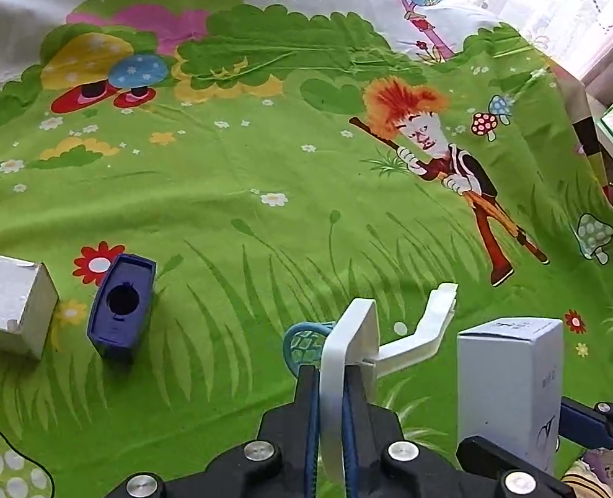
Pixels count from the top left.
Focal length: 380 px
does point x=523, y=453 sit further than 23 cm away from the lens
Reply YES or NO.
Answer: NO
Which of point x=100, y=454 and point x=589, y=443 is the camera farther from?
Answer: In terms of distance to the camera, between point x=100, y=454 and point x=589, y=443 the larger belongs to point x=100, y=454.
Is it point x=570, y=301 or point x=230, y=304 that's farther from the camera?
Answer: In this photo, of point x=570, y=301 and point x=230, y=304, the more distant one is point x=570, y=301.
Am I right that point x=569, y=464 is closer to the camera than point x=287, y=56, or not? Reply YES or NO.
Answer: YES
